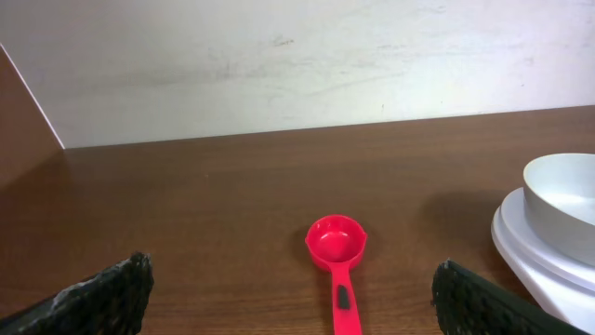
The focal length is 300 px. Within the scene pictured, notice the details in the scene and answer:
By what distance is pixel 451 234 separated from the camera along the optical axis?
1.077 feet

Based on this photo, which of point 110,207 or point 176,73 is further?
point 176,73

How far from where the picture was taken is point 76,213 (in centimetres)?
43.1

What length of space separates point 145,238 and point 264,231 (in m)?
0.149

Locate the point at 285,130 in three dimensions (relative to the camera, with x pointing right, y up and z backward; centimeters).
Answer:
(-2.5, 7.6, -61.7)

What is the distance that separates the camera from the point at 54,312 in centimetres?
6.1

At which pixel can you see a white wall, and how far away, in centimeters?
(280, 56), 55.4 centimeters

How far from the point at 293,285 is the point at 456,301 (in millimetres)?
228

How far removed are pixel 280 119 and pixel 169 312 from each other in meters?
0.416

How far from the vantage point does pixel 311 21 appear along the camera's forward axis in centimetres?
52.5

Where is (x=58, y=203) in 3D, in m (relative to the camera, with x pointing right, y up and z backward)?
(-0.368, -0.054, -0.458)

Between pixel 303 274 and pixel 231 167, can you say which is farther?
pixel 231 167

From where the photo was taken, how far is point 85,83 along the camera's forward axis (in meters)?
0.583

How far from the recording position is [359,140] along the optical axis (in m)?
0.548

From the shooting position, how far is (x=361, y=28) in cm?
52.8

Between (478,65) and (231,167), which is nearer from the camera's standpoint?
(231,167)

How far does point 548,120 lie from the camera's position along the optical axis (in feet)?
1.793

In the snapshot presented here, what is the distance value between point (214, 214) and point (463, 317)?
0.355 m
